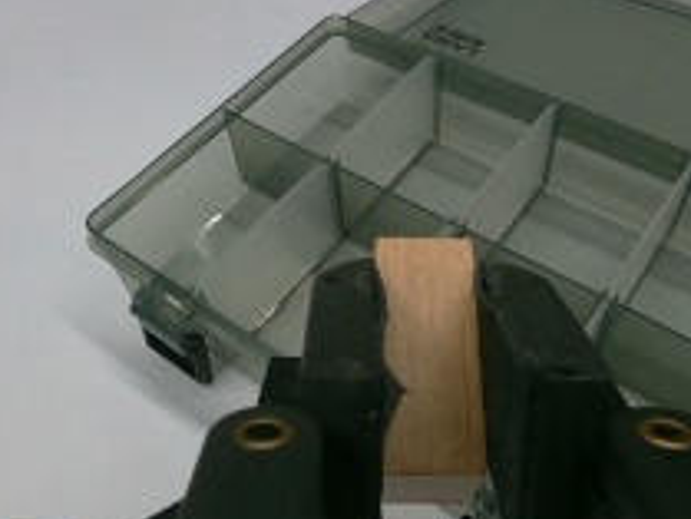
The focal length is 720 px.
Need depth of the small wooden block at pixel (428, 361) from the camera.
9.2 centimetres.
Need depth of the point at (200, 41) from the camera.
34.9 centimetres.
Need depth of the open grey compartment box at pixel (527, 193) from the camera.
26.0 centimetres.
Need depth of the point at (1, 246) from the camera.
28.0 centimetres.
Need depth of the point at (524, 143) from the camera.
23.0 centimetres.
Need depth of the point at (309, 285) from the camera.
25.3 centimetres.
